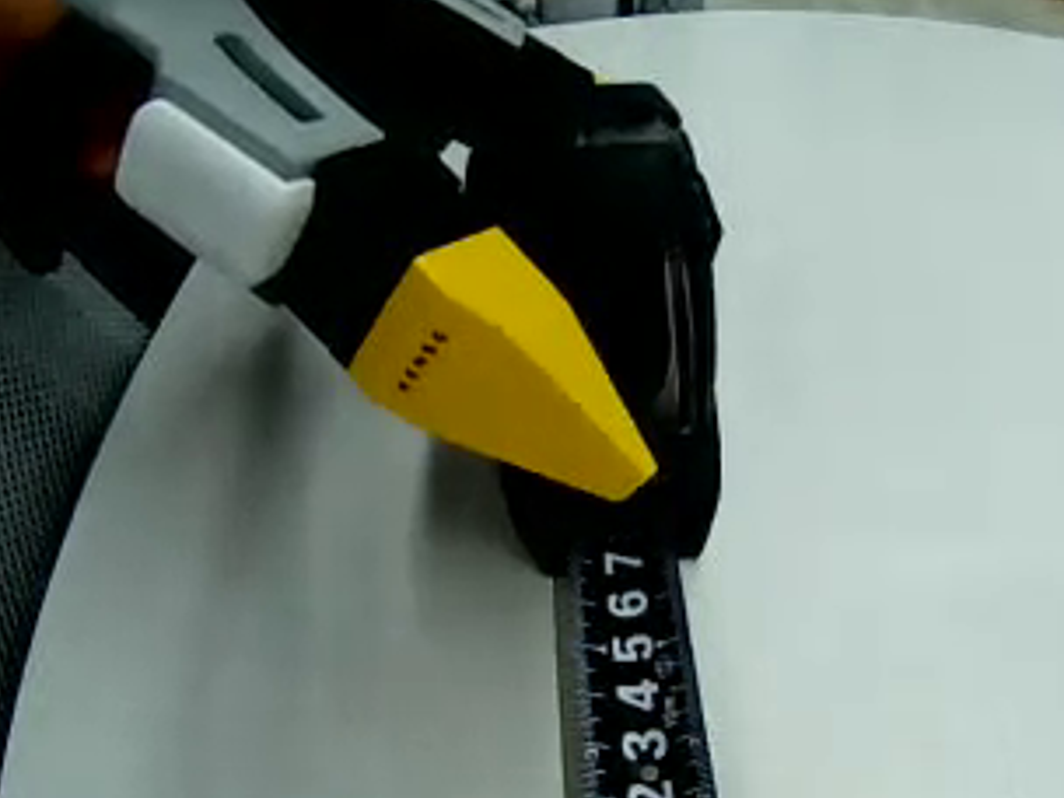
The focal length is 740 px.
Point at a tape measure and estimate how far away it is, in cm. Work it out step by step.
Location: (635, 747)
Edge pixels: (570, 742), (702, 727)
Apparent size = √((702 − 570)² + (742 − 727)²) = 133 px
Real size ≈ 2.3 cm
Distance = focal length × real size / apparent size = 740 × 2.3 / 133 = 12.8 cm
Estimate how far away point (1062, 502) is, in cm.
16.6
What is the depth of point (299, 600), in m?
0.161
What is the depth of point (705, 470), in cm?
14.5
